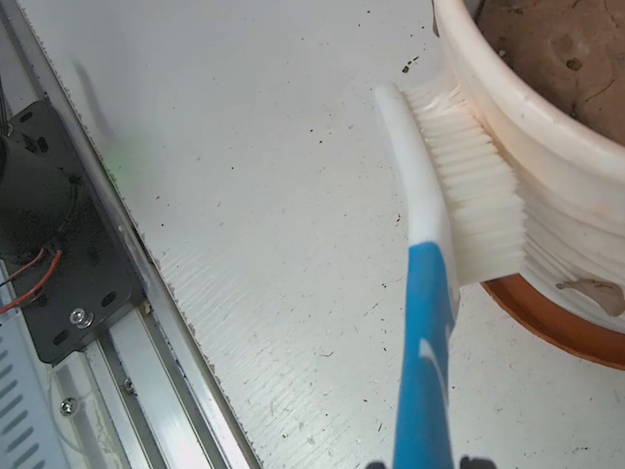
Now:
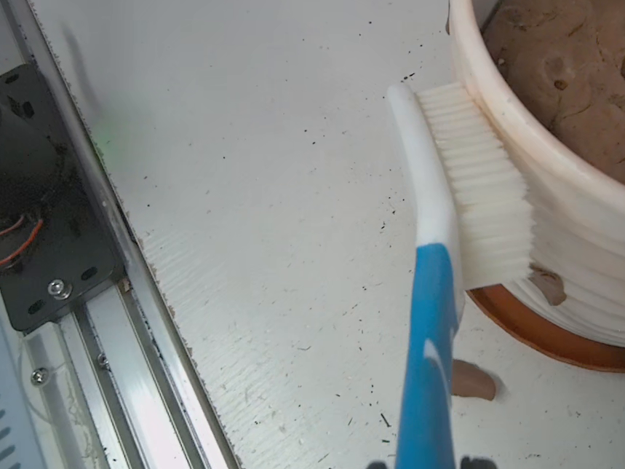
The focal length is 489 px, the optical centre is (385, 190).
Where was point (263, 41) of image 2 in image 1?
[263, 46]
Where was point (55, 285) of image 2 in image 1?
[77, 314]
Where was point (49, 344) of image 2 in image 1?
[77, 374]
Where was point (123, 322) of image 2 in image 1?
[146, 345]
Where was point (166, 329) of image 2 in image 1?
[189, 348]
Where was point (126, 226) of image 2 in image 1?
[143, 248]
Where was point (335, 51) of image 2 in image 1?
[335, 46]
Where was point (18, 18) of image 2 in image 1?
[29, 58]
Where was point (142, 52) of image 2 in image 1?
[146, 74]
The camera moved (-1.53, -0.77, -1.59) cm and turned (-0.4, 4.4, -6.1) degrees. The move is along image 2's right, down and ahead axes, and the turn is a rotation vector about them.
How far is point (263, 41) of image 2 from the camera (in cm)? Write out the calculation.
In image 1: (263, 46)
Lens distortion: small, but non-square pixels can throw off triangulation
Depth ≈ 38.4 cm
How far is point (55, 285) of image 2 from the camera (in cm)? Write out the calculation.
In image 1: (77, 314)
Lens distortion: small, but non-square pixels can throw off triangulation
Depth ≈ 30.2 cm
